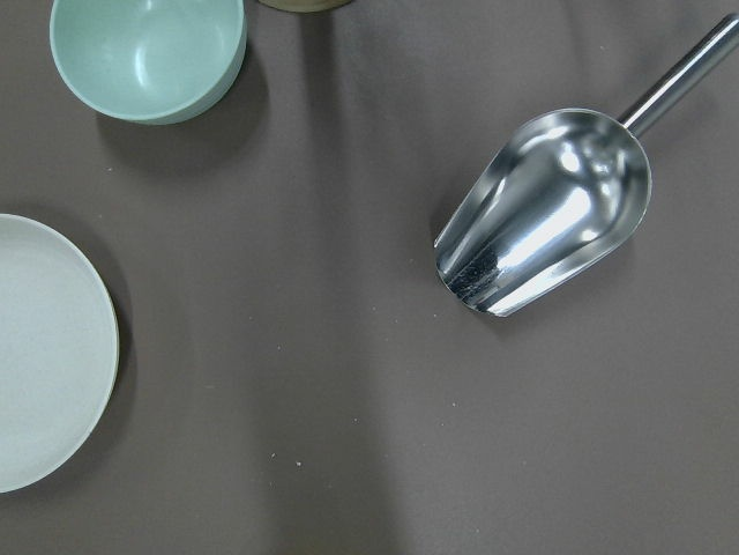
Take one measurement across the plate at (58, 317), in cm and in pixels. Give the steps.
Actual span ≈ 16.2 cm
Edges: (59, 234), (59, 465)
Span in the image = 465 − 234 = 231 px
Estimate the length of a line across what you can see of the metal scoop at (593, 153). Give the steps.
Actual span ≈ 8.6 cm
Edges: (567, 109), (638, 225)
Span in the image = √((638 − 567)² + (225 − 109)²) = 136 px
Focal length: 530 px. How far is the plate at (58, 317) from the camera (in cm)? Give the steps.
Depth = focal length × actual span / span in the image = 530 × 16.2 / 231 = 37.2 cm
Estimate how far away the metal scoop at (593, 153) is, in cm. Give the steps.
Depth = focal length × actual span / span in the image = 530 × 8.6 / 136 = 33.5 cm
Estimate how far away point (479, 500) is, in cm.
36.8
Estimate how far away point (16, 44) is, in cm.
42.2
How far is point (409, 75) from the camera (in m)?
0.392
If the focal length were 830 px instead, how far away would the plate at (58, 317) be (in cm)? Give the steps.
Depth = focal length × actual span / span in the image = 830 × 16.2 / 231 = 58.2 cm
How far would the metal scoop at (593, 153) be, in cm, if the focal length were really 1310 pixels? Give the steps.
Depth = focal length × actual span / span in the image = 1310 × 8.6 / 136 = 82.8 cm
